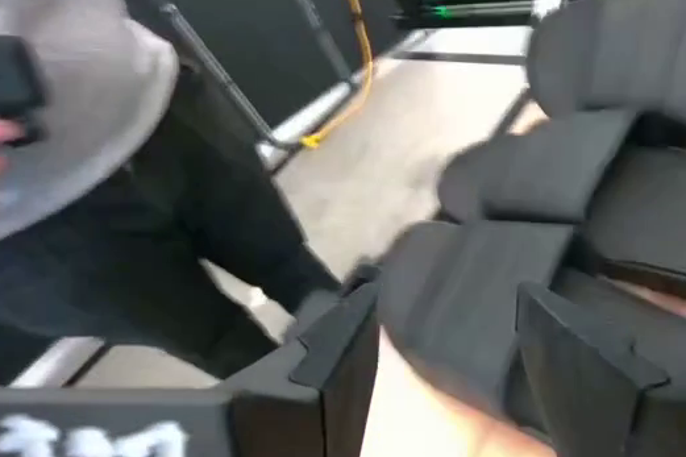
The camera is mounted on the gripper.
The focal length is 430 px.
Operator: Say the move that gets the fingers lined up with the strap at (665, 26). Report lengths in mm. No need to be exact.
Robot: Roughly 159 millimetres to the right and 82 millimetres up.
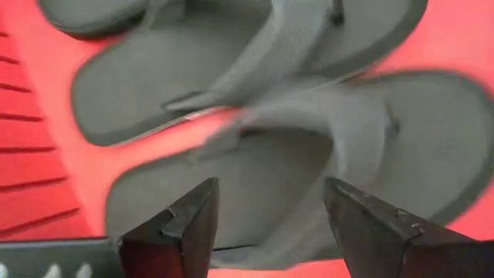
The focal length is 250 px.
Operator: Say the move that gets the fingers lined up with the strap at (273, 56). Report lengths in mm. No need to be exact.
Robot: Roughly 6 millimetres to the right and 52 millimetres up.
